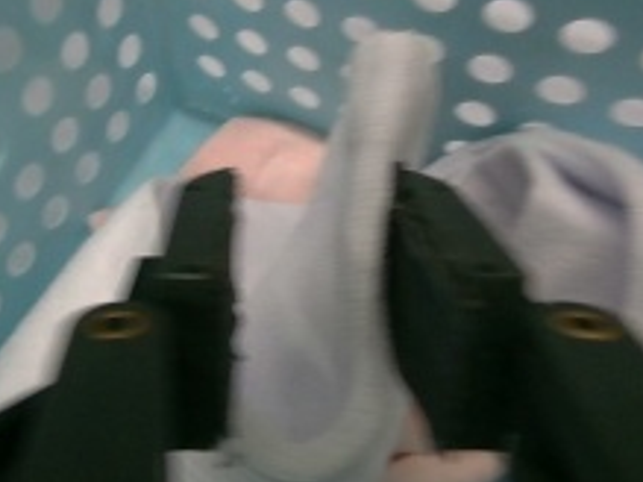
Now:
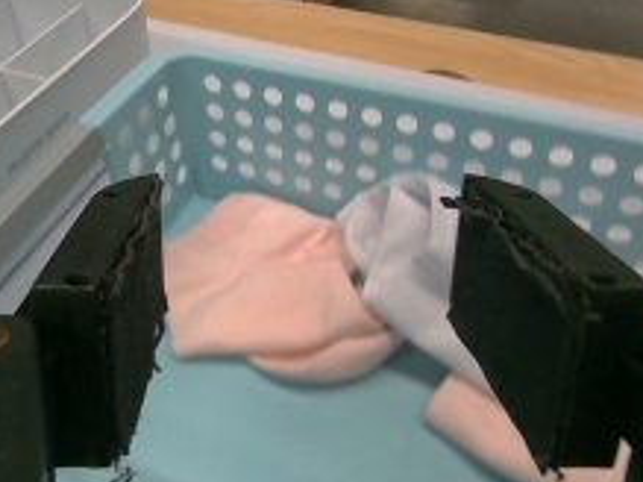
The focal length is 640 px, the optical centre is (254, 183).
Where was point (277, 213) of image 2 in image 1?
[307, 162]
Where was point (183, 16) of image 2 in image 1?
out of view
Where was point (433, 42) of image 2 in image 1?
out of view
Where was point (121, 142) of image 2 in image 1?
out of view
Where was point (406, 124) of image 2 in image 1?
[583, 37]
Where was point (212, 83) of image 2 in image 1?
out of view
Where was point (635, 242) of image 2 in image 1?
out of view
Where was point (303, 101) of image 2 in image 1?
out of view
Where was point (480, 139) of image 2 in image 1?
out of view
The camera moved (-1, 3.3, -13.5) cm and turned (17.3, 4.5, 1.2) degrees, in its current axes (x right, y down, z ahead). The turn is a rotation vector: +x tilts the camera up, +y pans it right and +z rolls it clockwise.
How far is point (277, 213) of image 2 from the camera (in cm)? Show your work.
Same point in image 1: (307, 162)
Lens distortion: small
Corrected for the turn = (307, 162) rotated by (-17.3, -4.5, -1.2) degrees = (259, 359)
Parallax in y = 359 − 213 = 146 px
Pixels from centre = 359 − 183 = 176 px
Depth = (focal length × move down − pixels from centre × move ahead) / parallax = (640 × 3.3 − 176 × (-13.5)) / 146 = (2112 − (-2376)) / 146 = 4488 / 146 = 30.7 cm
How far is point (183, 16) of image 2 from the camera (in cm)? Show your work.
Same point in image 1: out of view, so can't triangulate
Depth ≈ 52.2 cm
